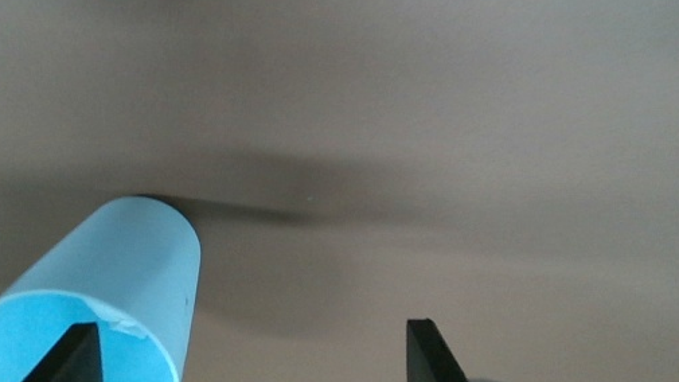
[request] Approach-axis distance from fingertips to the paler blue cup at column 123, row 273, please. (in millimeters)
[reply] Around 27 millimeters.
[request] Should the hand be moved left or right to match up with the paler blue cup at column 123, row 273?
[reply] Left.
